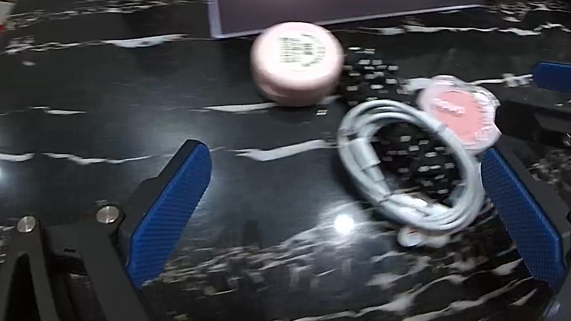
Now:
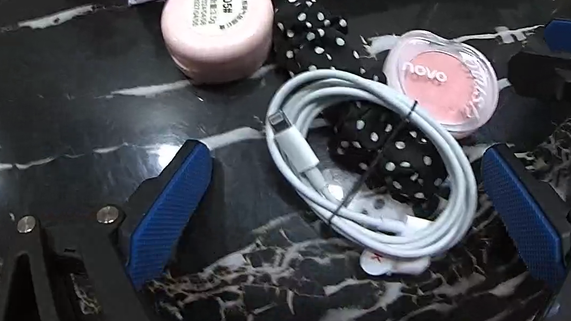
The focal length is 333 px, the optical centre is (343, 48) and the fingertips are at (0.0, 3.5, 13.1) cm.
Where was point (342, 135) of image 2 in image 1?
[392, 146]
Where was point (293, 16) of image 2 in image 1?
[354, 60]
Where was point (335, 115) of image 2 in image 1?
[384, 133]
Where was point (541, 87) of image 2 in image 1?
[521, 131]
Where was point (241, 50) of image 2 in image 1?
[320, 83]
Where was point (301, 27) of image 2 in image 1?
[364, 69]
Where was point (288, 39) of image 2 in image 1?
[350, 77]
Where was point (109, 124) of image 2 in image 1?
[203, 132]
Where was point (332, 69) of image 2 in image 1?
[388, 100]
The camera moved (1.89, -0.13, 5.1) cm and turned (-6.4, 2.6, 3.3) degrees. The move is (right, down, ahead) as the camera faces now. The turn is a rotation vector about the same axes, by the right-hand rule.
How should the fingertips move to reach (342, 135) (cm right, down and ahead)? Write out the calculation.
Same point in image 1: (392, 146)
Lens distortion: small
Without the rotation = (392, 146) rotated by (6.4, -2.6, -3.3) degrees = (380, 104)
Disparity in x = 380 - 342 = 38 px
Pixels from centre = 380 - 343 = 37 px
Depth = (focal length * move right - pixels from centre * move ahead) / disparity = (333 * 1.89 - 37 * 5.1) / 38 = (629.37 - 188.7) / 38 = 440.67 / 38 = 11.6 cm
Right of the camera = (x - centre x) * depth / focal length = (342 - 343) * 11.6 / 333 = 0.0 cm
Down from the camera = (y - centre y) * depth / focal length = (135 - 48) * 11.6 / 333 = 3.0 cm
Offset = (right, down, depth) - fingertips = (0.0, 3.0, 11.6) - (0.0, 3.5, 13.1) = (0.0, -0.5, -1.5) cm
Between the fingers? yes
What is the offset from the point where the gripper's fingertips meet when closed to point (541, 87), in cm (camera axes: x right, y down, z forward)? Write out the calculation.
Same point in image 1: (521, 131)
Lens distortion: too large to triangulate
Depth by eye ≈ 11.1 cm
Right of the camera ≈ 7.6 cm
Down from the camera ≈ 1.5 cm
Offset = (right, down, depth) - fingertips = (7.6, 1.5, 11.1) - (0.0, 3.5, 13.1) = (7.6, -2.0, -2.0) cm
Between the fingers? no
